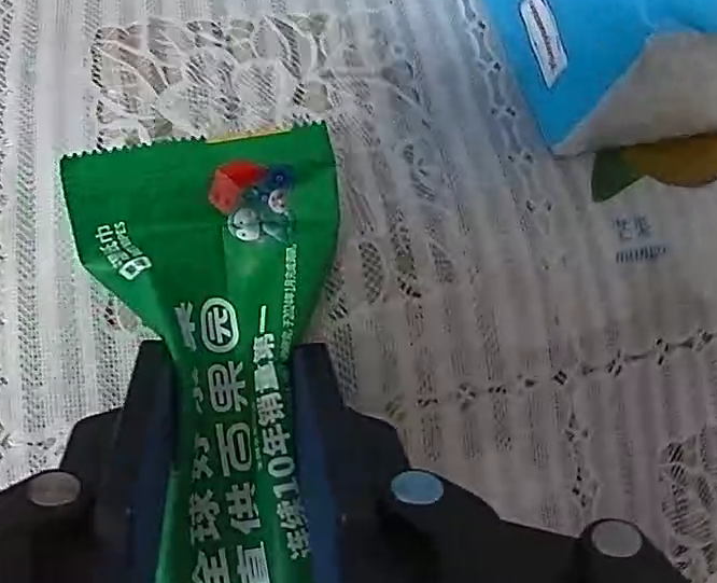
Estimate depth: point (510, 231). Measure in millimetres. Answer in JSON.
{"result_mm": 149}

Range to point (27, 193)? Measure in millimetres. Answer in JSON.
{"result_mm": 128}

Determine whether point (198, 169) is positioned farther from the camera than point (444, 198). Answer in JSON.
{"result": false}

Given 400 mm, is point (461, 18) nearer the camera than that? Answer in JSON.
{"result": true}

